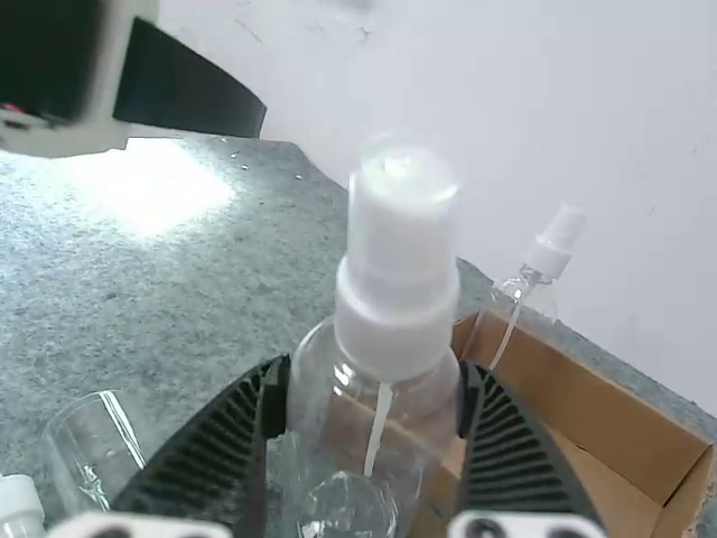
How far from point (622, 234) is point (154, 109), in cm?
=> 41.5
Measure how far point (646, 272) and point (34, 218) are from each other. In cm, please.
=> 50.3
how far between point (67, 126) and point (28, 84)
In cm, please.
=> 1.1
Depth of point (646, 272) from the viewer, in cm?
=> 43.2
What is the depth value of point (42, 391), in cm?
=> 25.8
